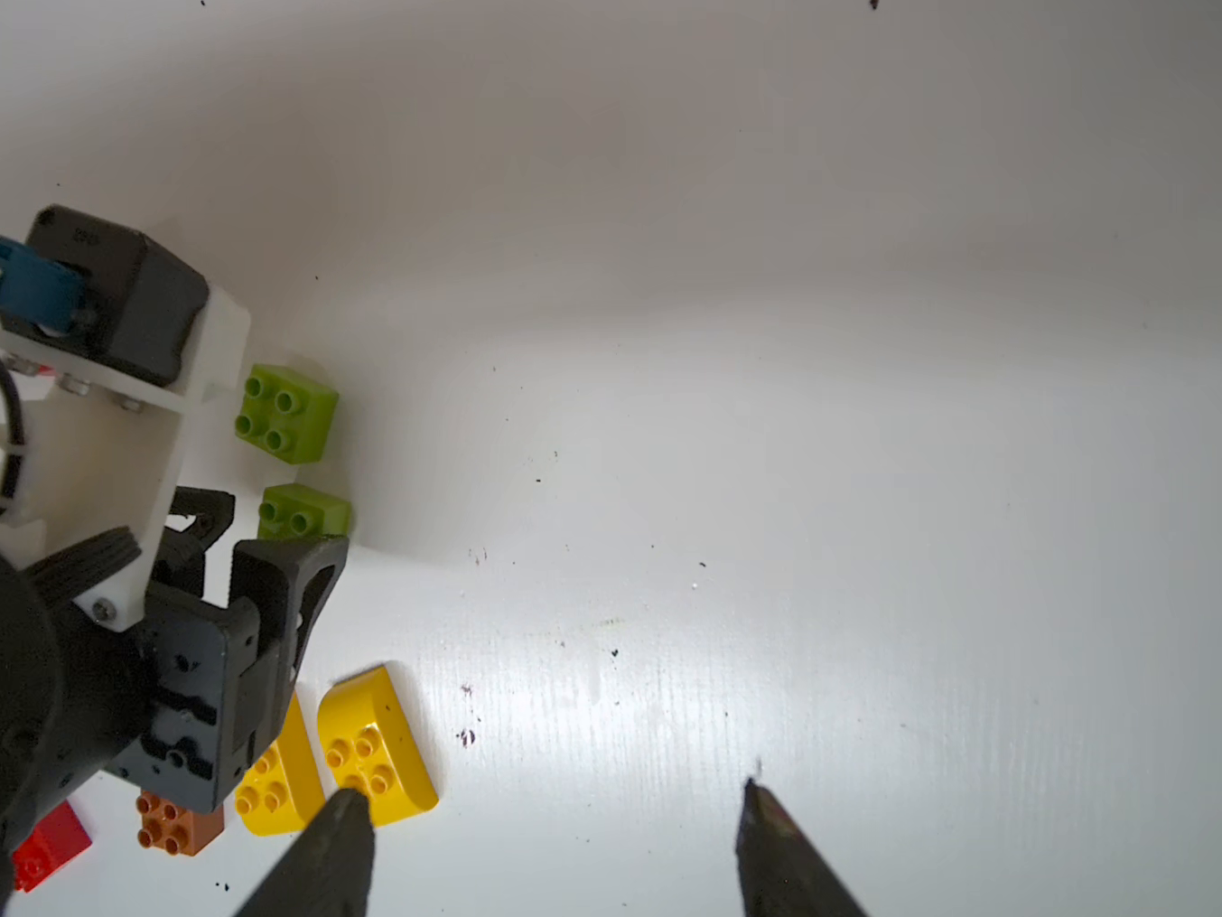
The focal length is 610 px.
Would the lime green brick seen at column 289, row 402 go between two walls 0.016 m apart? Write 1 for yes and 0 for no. 0
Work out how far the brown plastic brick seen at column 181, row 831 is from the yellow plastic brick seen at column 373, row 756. About 0.119 m
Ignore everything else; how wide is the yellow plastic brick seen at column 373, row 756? About 0.038 m
